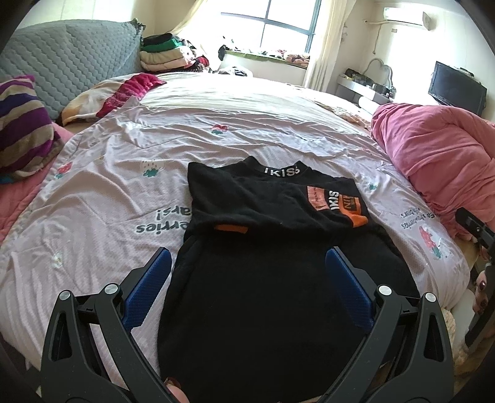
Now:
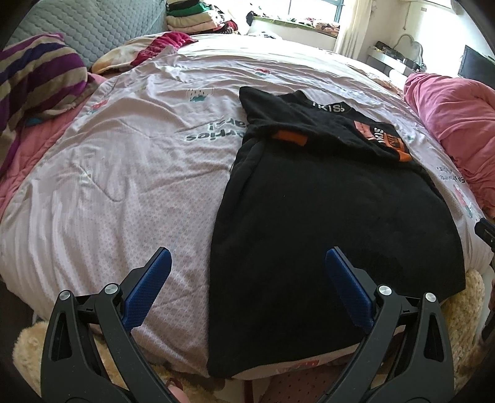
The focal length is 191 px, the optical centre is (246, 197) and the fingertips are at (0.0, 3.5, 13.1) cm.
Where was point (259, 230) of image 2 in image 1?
[193, 332]
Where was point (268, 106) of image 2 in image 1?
[213, 188]
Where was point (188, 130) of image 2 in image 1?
[139, 218]
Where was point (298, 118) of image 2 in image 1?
[242, 201]
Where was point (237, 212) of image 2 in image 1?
[175, 317]
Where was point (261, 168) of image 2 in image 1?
[197, 273]
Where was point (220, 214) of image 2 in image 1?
[162, 317]
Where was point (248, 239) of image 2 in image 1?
[184, 339]
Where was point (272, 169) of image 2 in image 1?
[207, 272]
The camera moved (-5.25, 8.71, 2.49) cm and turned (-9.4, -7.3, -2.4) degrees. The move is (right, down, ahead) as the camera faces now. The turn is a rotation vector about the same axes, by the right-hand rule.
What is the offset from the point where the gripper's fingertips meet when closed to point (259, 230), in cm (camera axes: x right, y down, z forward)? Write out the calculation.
In image 1: (193, 332)
Lens distortion: too large to triangulate
Depth by eye ≈ 17.2 cm
Right of the camera = (x − centre x) × depth / focal length = (259 − 246) × 17.2 / 191 = 1.2 cm
Down from the camera = (y − centre y) × depth / focal length = (230 − 197) × 17.2 / 191 = 3.0 cm
Offset = (right, down, depth) − fingertips = (1.2, 3.0, 17.2) − (0.0, 3.5, 13.1) = (1.2, -0.5, 4.1) cm
Would the fingertips close on that exact spot? no
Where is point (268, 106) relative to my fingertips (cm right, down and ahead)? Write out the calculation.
In image 1: (213, 188)
Lens distortion: too large to triangulate
Depth by eye ≈ 30.4 cm
Right of the camera ≈ 3.8 cm
Down from the camera ≈ -15.8 cm
Offset = (right, down, depth) − fingertips = (3.8, -15.8, 30.4) − (0.0, 3.5, 13.1) = (3.8, -19.3, 17.3) cm
Would the fingertips close on that exact spot? no
